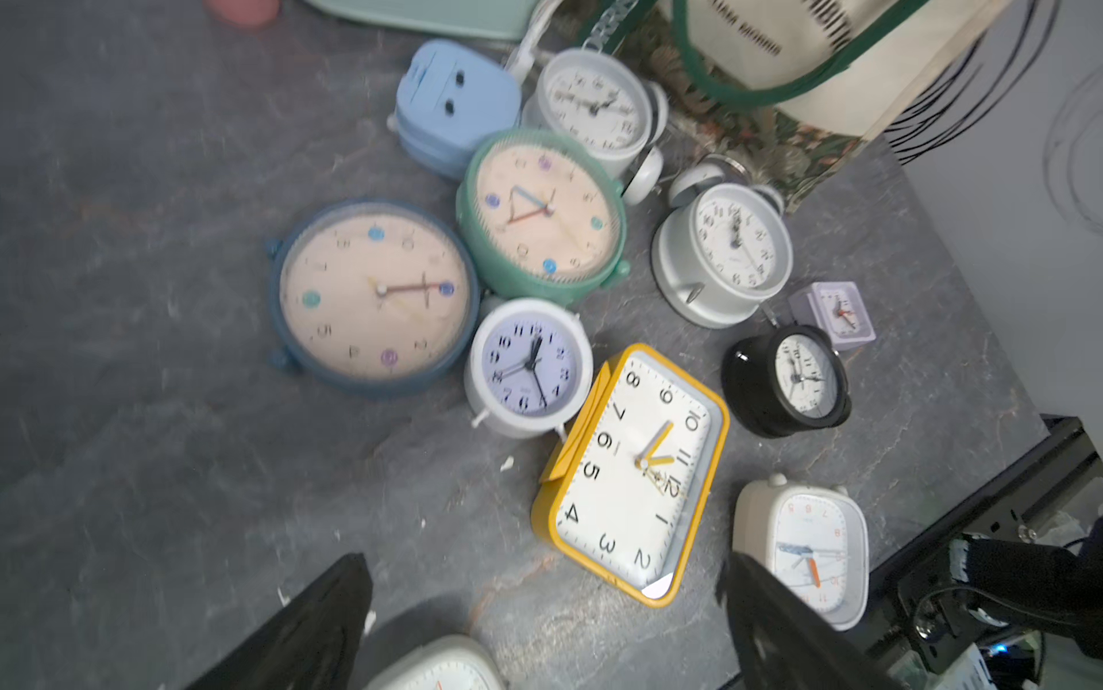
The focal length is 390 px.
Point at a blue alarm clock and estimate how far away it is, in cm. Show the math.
Position in the image: (373, 295)
Edge pixels: (373, 199), (375, 396)
Size in pixels = √((375 − 373)² + (396 − 199)²) = 197 px
True size ≈ 12.4 cm
Distance from the camera = focal length × true size ÷ size in pixels = 390 × 12.4 ÷ 197 = 24.5 cm
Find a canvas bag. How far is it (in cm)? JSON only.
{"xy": [844, 58], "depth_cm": 27.5}
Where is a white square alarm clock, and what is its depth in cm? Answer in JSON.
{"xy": [825, 305], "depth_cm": 36.9}
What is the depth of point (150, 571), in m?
0.207
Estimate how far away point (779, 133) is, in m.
0.369
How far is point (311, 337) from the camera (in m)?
0.232
